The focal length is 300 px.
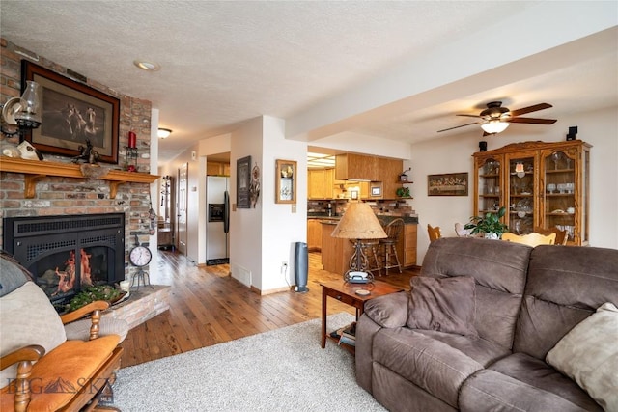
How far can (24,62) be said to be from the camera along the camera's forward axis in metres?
2.37

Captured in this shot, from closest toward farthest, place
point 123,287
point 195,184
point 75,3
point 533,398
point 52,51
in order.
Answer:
1. point 533,398
2. point 75,3
3. point 52,51
4. point 123,287
5. point 195,184

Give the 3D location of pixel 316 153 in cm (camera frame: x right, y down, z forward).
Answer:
(14, -99, 564)

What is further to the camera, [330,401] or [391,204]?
[391,204]

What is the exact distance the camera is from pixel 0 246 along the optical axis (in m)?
2.23

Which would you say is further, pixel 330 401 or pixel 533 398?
pixel 330 401

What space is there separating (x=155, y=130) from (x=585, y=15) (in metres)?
4.13

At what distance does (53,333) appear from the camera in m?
1.61

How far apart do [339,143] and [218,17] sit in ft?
10.6

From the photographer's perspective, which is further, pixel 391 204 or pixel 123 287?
pixel 391 204

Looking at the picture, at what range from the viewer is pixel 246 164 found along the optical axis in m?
4.37

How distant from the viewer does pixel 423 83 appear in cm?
236

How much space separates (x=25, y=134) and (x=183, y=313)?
2.20m

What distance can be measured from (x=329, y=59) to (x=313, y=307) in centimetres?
266

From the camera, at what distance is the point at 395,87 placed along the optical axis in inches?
102

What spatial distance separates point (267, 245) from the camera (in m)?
4.05

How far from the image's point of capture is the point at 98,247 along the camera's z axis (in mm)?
3115

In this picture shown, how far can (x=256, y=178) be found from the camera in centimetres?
411

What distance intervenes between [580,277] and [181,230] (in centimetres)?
715

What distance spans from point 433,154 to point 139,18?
16.8ft

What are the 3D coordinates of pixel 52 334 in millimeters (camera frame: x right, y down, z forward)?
(-1382, 692, 1598)

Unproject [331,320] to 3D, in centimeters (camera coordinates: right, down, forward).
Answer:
(24, 120, 310)

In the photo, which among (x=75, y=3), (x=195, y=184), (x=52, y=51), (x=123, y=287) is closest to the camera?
(x=75, y=3)
